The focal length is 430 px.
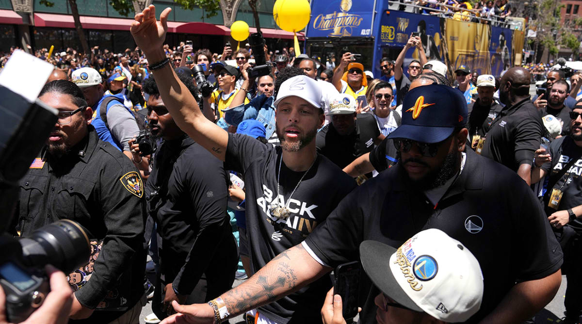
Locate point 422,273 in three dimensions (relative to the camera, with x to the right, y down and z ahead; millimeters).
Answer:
(454, 385, 1495)

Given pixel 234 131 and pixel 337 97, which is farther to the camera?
pixel 234 131

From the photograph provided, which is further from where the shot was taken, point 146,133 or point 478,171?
point 146,133

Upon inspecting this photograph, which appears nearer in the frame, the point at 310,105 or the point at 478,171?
the point at 478,171

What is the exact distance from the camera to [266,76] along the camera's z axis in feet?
20.0

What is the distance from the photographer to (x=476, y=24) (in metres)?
16.0

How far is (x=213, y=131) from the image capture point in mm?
2660

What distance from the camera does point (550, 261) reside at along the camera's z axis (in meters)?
1.86

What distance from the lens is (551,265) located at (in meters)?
1.86

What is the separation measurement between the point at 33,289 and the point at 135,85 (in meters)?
9.76

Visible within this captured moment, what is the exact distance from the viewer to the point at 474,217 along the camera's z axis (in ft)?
6.08

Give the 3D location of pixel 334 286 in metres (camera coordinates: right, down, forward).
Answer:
(0.19, 0.55, 1.90)

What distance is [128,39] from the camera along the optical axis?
94.8 feet

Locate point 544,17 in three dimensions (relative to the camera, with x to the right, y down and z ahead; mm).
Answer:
(33275, -18910, 56594)

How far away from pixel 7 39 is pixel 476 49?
24953 millimetres

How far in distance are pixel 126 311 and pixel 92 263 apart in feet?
1.42

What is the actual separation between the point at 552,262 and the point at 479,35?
16.7 meters

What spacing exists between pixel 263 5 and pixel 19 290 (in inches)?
1358

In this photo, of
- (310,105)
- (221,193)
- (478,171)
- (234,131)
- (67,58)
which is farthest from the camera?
(67,58)

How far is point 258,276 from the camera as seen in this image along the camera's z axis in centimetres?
217

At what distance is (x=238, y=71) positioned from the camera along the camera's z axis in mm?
7625

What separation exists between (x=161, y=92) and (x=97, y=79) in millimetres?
2837

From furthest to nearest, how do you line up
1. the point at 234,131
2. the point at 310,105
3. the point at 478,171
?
the point at 234,131 → the point at 310,105 → the point at 478,171
